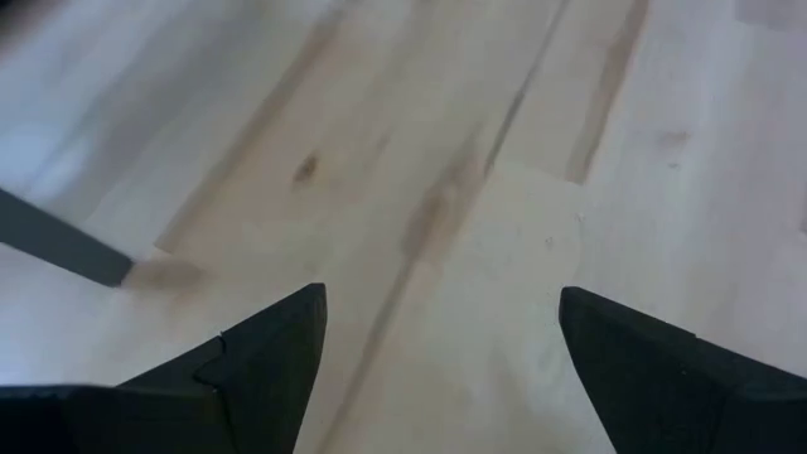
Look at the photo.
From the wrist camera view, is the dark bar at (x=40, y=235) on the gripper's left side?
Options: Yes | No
Yes
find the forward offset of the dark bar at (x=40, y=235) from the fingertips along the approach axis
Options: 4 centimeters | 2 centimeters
4 centimeters
